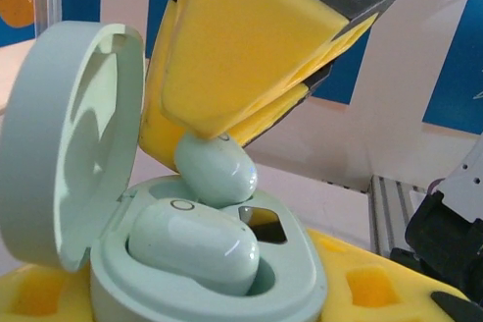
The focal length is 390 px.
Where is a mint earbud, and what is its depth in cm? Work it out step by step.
Location: (217, 171)
Endpoints: (186, 133), (244, 200)
Apparent span = √((244 − 186)² + (200 − 133)²) = 89 px
Physical span ≈ 2.0 cm
Distance from the camera = focal length × physical span ÷ apparent span = 390 × 2.0 ÷ 89 = 8.8 cm
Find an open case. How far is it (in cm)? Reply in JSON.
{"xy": [212, 300], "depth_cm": 5.5}
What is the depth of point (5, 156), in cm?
5.7
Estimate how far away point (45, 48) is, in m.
0.063
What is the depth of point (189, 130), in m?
0.084
